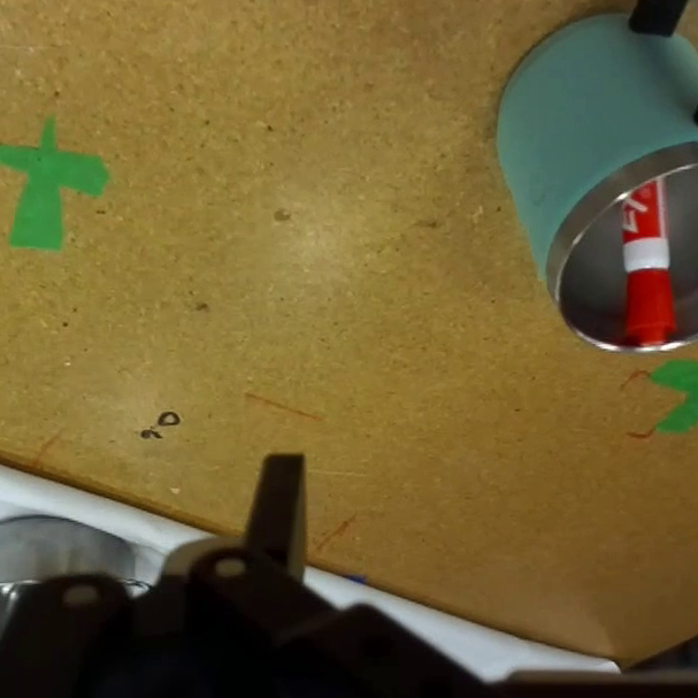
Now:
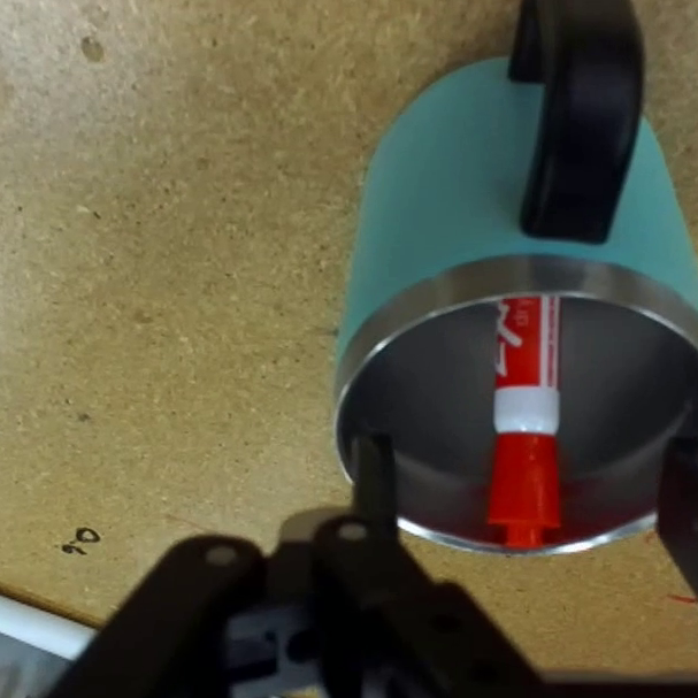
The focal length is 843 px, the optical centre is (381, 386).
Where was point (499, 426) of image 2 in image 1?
[630, 267]
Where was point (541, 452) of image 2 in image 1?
[660, 281]
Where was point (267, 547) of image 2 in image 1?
[327, 418]
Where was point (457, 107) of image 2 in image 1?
[601, 49]
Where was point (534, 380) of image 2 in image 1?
[657, 233]
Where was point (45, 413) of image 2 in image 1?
[168, 304]
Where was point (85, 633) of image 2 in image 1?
[141, 515]
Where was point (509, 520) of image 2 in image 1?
[645, 325]
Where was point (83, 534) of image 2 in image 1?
[165, 418]
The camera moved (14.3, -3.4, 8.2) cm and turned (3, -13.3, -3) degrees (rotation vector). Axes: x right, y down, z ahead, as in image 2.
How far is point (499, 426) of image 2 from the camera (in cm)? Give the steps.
Same point in image 1: (630, 267)
Lens distortion: small
Corrected for the turn = (630, 267) rotated by (-3, 13.3, 3) degrees = (866, 322)
Parallax in x = 866 - 499 = 367 px
Pixels from centre = 866 - 381 = 485 px
Depth = (focal length * move right - pixels from centre * move ahead) / parallax = (843 * 14.3 - 485 * 8.2) / 367 = (12054.9 - 3977) / 367 = 8077.9 / 367 = 22.0 cm
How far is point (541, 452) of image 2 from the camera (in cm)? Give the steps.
Same point in image 1: (660, 281)
Lens distortion: small
Corrected for the turn = (660, 281) rotated by (-3, 13.3, 3) degrees = (902, 338)
Parallax in x = 902 - 541 = 361 px
Pixels from centre = 902 - 381 = 521 px
Depth = (focal length * move right - pixels from centre * move ahead) / parallax = (843 * 14.3 - 521 * 8.2) / 361 = (12054.9 - 4272.2) / 361 = 7782.7 / 361 = 21.6 cm
